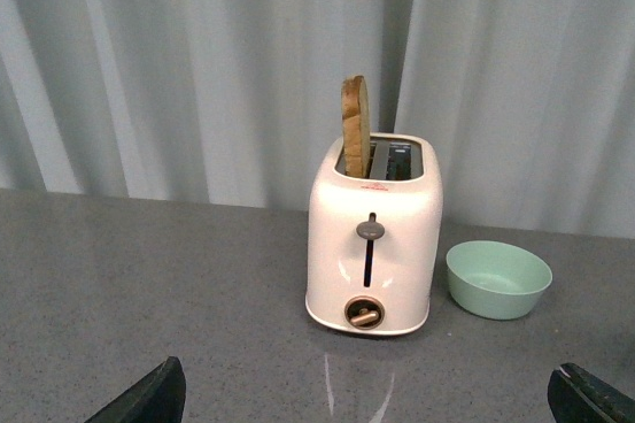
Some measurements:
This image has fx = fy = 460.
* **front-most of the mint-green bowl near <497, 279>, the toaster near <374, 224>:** the toaster
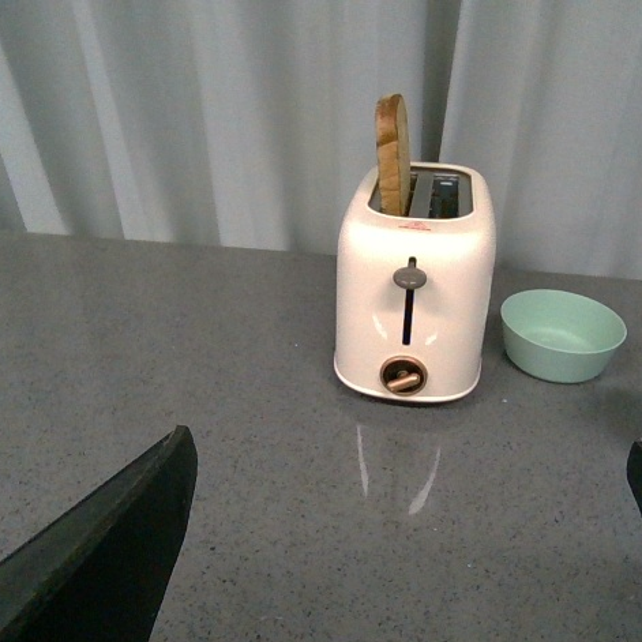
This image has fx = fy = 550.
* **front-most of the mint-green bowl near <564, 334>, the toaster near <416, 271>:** the toaster
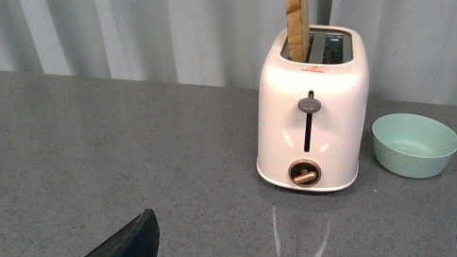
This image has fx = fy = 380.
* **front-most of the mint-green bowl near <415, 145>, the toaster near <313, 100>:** the toaster
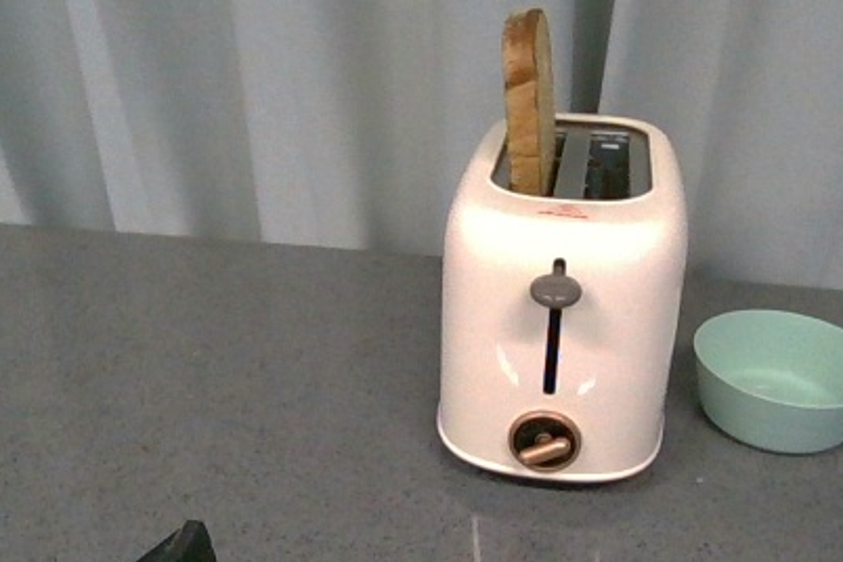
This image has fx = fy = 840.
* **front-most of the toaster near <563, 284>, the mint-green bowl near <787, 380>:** the toaster
